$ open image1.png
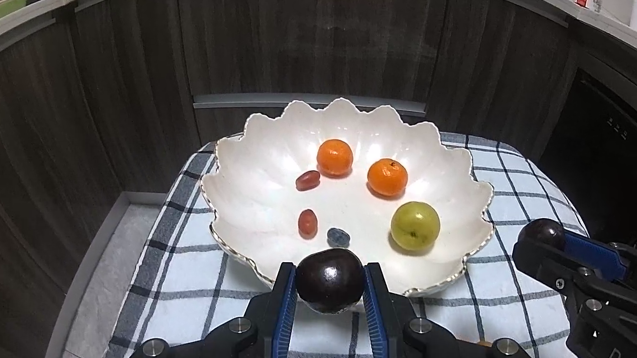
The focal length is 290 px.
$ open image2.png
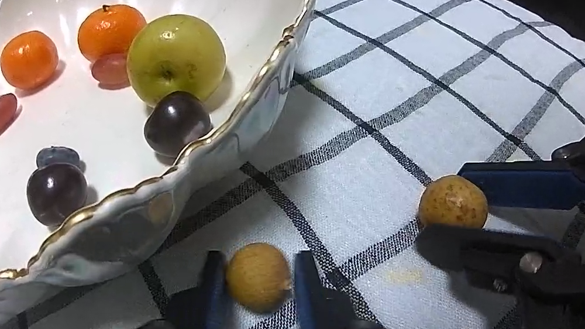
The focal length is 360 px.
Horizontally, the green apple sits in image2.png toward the left.
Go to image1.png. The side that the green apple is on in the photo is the right.
